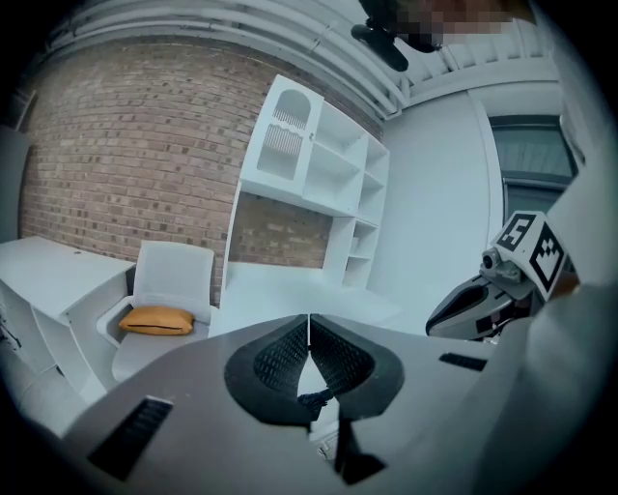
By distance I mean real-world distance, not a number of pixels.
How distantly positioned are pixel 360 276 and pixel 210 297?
3.557 ft

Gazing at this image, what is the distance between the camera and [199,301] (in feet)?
2.218

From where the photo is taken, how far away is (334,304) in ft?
2.352

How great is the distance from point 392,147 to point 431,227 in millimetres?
954

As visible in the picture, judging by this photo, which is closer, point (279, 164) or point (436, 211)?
point (279, 164)

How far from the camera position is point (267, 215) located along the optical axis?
3.037 feet

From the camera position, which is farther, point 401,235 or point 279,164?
point 401,235

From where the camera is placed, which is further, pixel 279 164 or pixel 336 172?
pixel 336 172

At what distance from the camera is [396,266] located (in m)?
1.131

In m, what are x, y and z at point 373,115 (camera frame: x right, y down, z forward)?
(0.743, -1.473, 1.253)

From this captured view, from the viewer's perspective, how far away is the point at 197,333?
609 millimetres

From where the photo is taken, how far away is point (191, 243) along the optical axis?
2.385 feet

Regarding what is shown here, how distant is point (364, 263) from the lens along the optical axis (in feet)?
3.562

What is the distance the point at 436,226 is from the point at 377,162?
700 mm

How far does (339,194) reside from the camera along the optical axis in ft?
3.355

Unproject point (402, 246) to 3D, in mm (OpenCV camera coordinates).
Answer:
(800, 6, 1115)

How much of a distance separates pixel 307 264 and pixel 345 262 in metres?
0.327
